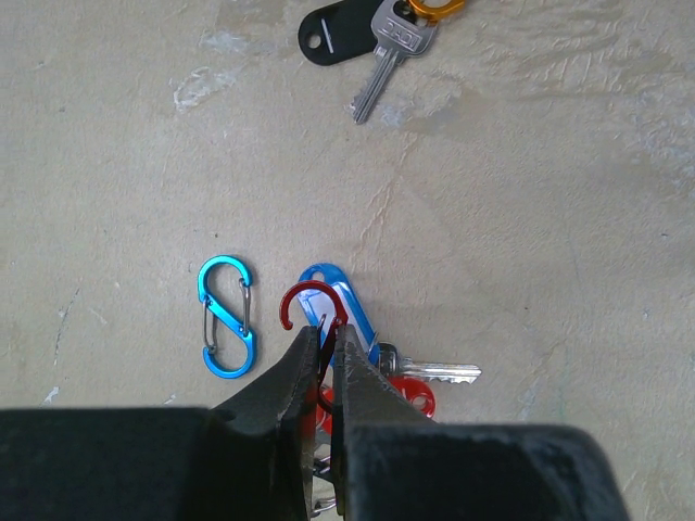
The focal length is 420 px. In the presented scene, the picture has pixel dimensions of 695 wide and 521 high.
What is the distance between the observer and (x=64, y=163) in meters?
0.185

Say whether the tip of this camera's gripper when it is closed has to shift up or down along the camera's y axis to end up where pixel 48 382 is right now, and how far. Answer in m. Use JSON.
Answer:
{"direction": "down", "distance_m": 0.029}

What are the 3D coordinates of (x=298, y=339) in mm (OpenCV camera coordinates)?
(-16, 22, 126)

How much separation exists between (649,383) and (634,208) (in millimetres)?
70

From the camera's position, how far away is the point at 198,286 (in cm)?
17.5

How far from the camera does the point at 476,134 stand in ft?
0.559

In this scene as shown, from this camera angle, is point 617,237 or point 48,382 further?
point 48,382

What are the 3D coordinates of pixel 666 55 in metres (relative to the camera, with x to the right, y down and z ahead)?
(0.123, -0.082, 0.164)

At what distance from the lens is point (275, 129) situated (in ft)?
0.580

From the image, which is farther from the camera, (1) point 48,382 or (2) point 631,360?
(1) point 48,382

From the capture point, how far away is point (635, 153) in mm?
165

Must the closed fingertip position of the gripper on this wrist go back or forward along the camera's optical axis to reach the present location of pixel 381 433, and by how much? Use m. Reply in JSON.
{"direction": "back", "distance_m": 0.116}

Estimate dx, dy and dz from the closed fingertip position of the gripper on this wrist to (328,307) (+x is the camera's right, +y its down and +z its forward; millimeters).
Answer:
(-2, -7, 25)

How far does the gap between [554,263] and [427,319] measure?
56 mm

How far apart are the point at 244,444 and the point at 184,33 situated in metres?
0.190

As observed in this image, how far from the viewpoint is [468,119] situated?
170 mm

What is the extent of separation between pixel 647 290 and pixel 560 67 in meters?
0.095

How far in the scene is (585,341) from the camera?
16.9 centimetres

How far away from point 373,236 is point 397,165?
31 mm

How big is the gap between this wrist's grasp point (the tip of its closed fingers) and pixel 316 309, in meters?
0.027

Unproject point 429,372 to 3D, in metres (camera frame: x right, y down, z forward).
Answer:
(0.031, 0.045, 0.173)

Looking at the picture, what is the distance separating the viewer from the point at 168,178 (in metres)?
0.181

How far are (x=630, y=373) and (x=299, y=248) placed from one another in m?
0.144

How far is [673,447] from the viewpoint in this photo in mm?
167
